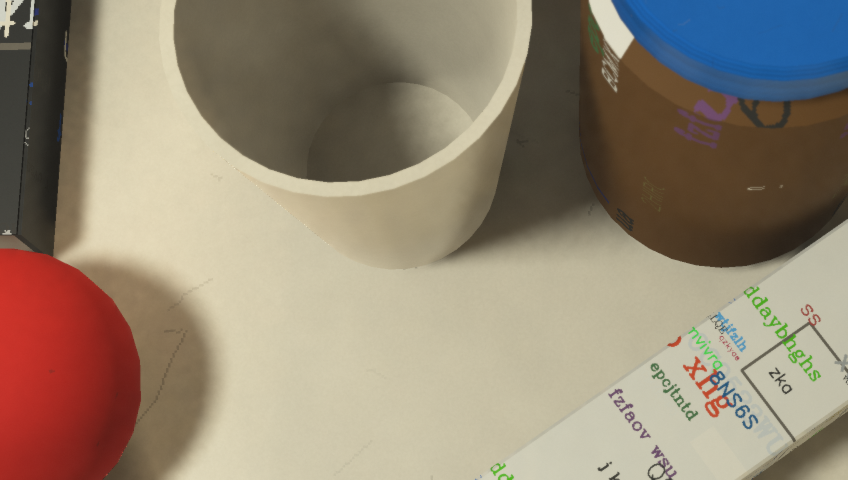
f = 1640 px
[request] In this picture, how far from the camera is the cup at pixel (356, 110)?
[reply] Approx. 44.2 cm.
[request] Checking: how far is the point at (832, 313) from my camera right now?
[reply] Approx. 38.0 cm.
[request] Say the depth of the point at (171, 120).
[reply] Approx. 45.0 cm.
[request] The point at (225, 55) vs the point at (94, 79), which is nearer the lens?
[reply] The point at (225, 55).
